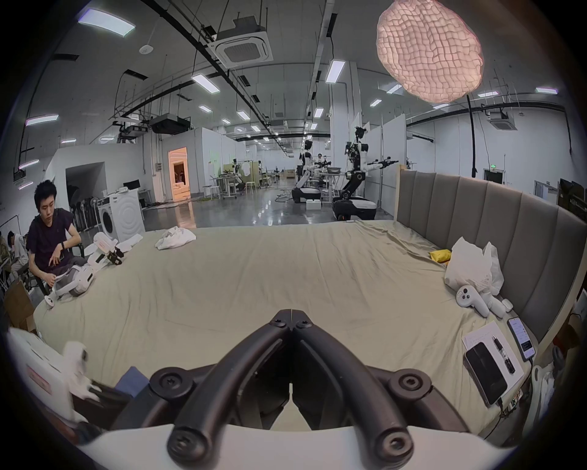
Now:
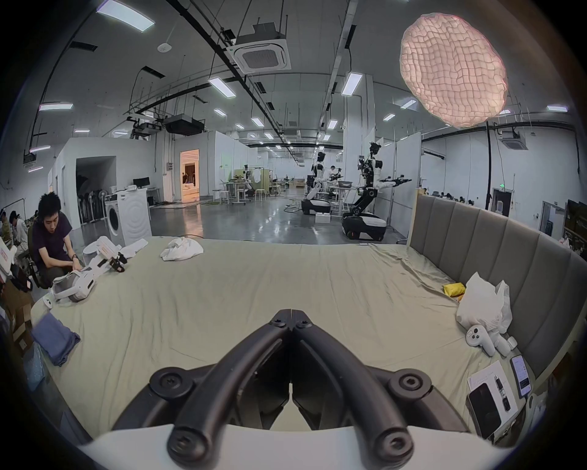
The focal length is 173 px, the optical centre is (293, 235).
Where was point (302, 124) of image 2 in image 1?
[288, 114]
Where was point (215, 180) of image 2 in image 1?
[205, 176]
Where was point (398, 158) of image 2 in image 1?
[385, 142]
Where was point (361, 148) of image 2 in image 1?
[348, 134]
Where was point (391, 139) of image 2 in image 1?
[378, 124]
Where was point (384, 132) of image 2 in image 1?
[371, 118]
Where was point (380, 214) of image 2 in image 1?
[370, 197]
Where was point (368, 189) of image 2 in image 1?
[356, 172]
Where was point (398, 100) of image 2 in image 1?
[384, 85]
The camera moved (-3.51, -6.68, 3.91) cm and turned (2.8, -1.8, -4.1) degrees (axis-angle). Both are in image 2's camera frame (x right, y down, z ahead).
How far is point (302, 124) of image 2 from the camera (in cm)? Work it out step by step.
Same point in image 1: (288, 114)
Lens distortion: too large to triangulate
Estimated depth ≈ 663.3 cm
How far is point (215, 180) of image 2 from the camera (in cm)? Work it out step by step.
Same point in image 1: (205, 176)
Lens distortion: too large to triangulate
Estimated depth ≈ 625.4 cm
